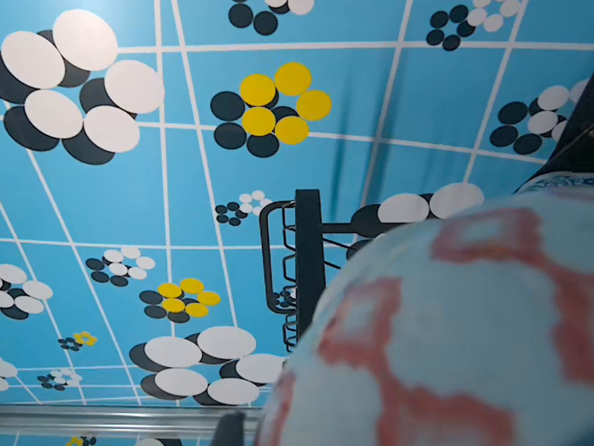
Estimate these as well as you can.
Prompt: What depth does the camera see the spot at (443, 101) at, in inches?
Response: Estimated at 17.2in.

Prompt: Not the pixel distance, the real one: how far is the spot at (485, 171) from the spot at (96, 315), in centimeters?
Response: Looks like 54.7cm.

